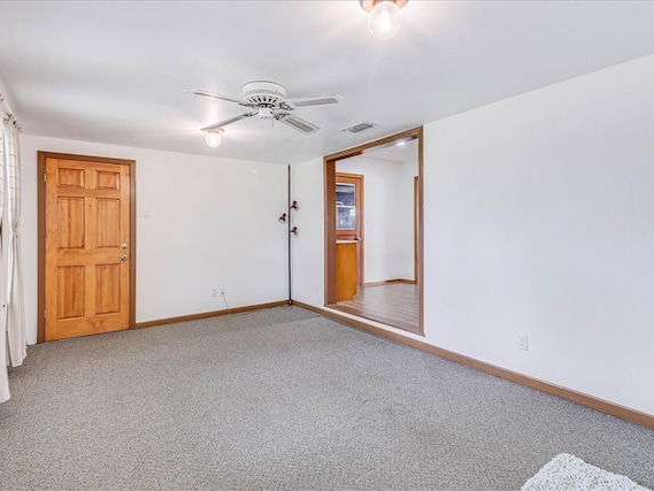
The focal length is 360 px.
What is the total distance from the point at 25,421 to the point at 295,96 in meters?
2.97

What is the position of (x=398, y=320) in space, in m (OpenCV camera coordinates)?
(0.88, 0.92, 4.44)

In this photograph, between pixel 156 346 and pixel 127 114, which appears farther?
pixel 156 346

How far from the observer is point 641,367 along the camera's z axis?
2322 mm

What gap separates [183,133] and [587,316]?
4098 mm

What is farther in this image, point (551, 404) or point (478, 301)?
point (478, 301)

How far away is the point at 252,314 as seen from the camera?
5.35 meters

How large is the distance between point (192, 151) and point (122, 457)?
379 cm

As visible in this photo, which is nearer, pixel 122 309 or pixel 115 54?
pixel 115 54

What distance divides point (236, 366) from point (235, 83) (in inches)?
95.4

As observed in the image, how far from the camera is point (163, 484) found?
1794 millimetres

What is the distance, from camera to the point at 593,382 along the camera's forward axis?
2539 millimetres

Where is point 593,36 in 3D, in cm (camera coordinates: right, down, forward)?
(150, -118, 203)

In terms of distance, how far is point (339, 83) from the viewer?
2.65 m

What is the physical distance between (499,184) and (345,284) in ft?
10.5

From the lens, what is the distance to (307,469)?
1.90 meters

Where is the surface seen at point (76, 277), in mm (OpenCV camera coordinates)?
(-2967, 382, 4293)

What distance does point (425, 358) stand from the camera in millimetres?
3555

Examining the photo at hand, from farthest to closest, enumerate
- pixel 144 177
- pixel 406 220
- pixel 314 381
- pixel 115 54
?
1. pixel 406 220
2. pixel 144 177
3. pixel 314 381
4. pixel 115 54

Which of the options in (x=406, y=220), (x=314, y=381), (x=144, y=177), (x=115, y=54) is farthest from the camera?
(x=406, y=220)

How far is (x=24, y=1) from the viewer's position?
1721 mm

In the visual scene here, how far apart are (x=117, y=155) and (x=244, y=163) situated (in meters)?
1.67

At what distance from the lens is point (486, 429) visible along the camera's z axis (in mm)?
2268
